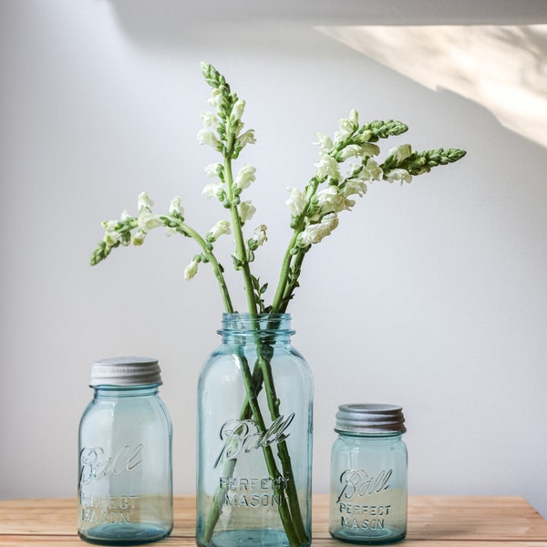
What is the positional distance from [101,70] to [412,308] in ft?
2.37

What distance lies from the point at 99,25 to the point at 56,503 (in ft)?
2.82

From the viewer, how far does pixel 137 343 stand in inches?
60.4

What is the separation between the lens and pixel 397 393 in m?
1.53

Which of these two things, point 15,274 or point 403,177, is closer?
point 403,177

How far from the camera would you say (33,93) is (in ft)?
5.04

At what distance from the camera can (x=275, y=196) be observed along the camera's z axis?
1.53 meters

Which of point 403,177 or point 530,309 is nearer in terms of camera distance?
point 403,177

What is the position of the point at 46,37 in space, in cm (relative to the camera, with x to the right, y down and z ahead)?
(-42, -43, 154)

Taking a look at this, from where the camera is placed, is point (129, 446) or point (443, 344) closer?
point (129, 446)

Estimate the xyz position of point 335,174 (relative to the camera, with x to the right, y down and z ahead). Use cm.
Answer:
(8, -13, 111)

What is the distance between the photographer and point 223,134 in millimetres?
1139

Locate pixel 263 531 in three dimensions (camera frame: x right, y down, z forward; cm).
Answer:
(-1, 35, 112)

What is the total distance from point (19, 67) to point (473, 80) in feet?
2.73

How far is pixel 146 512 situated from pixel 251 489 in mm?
187

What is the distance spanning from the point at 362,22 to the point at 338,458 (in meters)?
0.78

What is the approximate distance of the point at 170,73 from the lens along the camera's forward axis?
1.54m

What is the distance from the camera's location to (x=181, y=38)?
1.53m

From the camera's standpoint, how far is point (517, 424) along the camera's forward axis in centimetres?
152

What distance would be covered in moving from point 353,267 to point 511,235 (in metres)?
0.29

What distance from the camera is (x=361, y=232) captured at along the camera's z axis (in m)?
1.53
